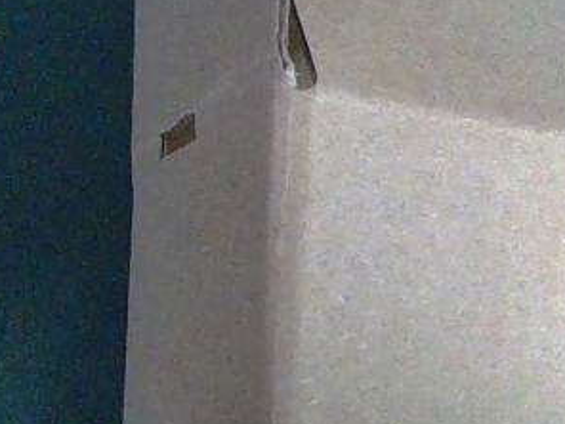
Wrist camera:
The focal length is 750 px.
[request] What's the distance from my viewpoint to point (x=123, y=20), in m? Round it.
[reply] I'd say 0.17m.
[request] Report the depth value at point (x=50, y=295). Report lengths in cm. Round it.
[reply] Looks like 17cm.
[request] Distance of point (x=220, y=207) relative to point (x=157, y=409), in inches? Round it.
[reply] Just about 2in.
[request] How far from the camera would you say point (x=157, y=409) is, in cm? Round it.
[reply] Around 12cm.
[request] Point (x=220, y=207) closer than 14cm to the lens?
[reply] Yes.
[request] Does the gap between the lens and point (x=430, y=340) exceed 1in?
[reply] Yes.
